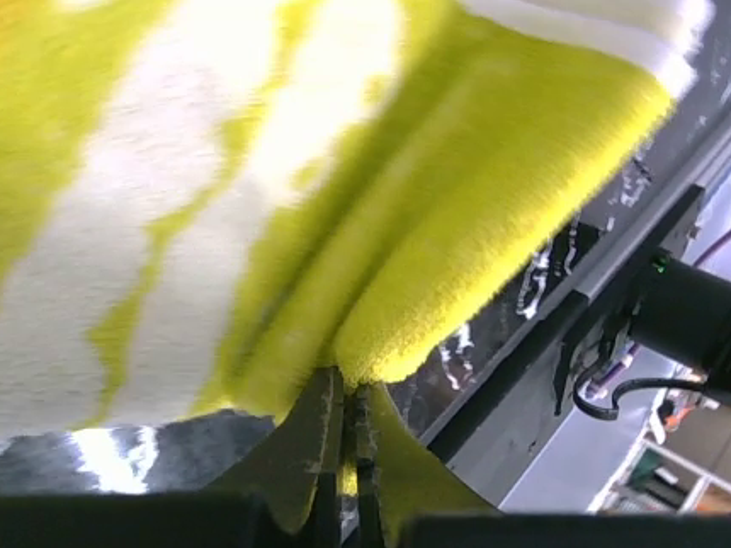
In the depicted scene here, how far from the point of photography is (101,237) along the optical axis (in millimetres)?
101

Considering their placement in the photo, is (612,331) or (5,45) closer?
(5,45)

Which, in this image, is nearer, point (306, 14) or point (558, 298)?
point (306, 14)

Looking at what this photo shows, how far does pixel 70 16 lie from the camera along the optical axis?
85mm

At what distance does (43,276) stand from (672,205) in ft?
1.46

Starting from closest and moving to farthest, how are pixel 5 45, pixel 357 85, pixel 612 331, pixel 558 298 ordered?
pixel 5 45 → pixel 357 85 → pixel 558 298 → pixel 612 331

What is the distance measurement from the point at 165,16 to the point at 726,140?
506 millimetres

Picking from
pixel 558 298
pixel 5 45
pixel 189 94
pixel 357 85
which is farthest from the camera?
pixel 558 298

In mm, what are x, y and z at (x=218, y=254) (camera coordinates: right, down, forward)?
(-27, -4, 121)

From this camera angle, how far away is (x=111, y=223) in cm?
10.2

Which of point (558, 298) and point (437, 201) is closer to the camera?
point (437, 201)

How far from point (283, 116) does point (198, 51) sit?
2.2 cm

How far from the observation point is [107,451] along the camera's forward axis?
0.14m

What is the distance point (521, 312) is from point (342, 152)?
0.21m

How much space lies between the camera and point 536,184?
0.14 m

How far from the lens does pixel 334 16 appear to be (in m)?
0.12

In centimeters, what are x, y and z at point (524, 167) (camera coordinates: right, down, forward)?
(3.2, -2.2, 13.6)

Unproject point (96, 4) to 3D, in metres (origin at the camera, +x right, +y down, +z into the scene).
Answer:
(-0.035, -0.035, 0.087)

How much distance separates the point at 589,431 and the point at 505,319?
1.009 feet

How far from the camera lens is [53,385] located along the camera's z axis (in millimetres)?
111

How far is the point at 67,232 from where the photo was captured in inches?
3.81

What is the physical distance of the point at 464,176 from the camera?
0.14 metres

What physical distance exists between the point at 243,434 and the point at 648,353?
0.39 meters
